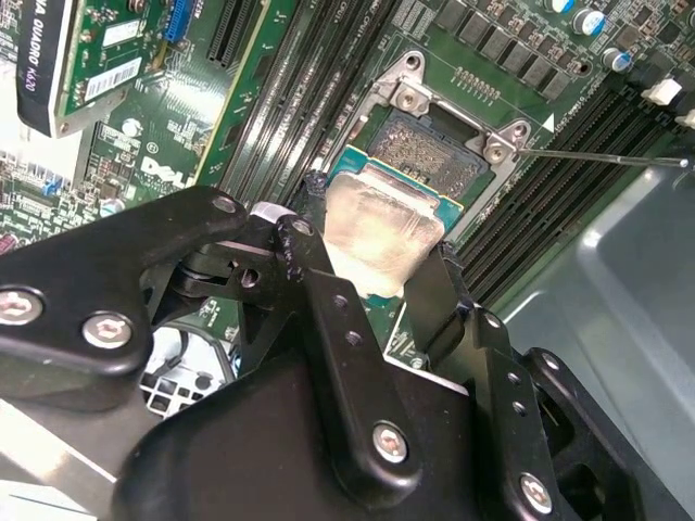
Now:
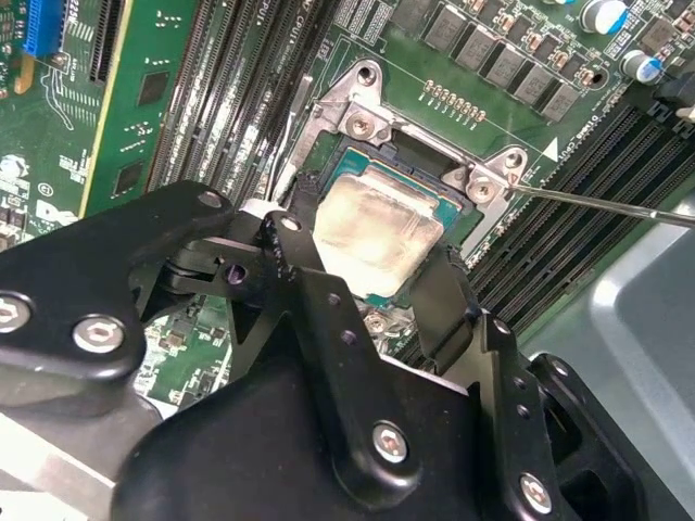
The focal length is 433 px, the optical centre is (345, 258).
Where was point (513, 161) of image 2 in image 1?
[519, 131]
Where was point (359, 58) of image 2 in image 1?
[408, 49]
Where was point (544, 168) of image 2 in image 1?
[543, 138]
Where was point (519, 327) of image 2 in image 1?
[519, 271]
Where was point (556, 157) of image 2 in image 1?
[552, 129]
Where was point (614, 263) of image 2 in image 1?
[597, 216]
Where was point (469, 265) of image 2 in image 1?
[483, 218]
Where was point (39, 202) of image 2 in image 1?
[145, 158]
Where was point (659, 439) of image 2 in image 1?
[626, 337]
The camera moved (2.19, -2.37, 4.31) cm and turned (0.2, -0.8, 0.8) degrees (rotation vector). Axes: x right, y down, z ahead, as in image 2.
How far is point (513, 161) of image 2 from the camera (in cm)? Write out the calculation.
In image 1: (519, 131)
Lens distortion: small
Corrected for the turn = (519, 131) rotated by (-0.2, 0.8, -0.8) degrees = (524, 129)
Shift in y = 129 − 161 = -32 px
Pixels from centre = 129 − 258 = -129 px
Depth = (focal length × move down − pixels from centre × move ahead) / shift = (433 × (-2.37) − (-129) × 4.31) / (-32) = (-1026.21 − (-555.99)) / (-32) = -470.22 / (-32) = 14.7 cm
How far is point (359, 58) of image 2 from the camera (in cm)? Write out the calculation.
In image 1: (408, 49)
Lens distortion: small
Corrected for the turn = (408, 49) rotated by (-0.2, 0.8, -0.8) degrees = (411, 50)
Shift in x = 411 − 359 = 52 px
Pixels from centre = 411 − 345 = 66 px
Depth = (focal length × move right − pixels from centre × move ahead) / shift = (433 × 2.19 − 66 × 4.31) / 52 = (948.27 − 284.46) / 52 = 663.81 / 52 = 12.8 cm
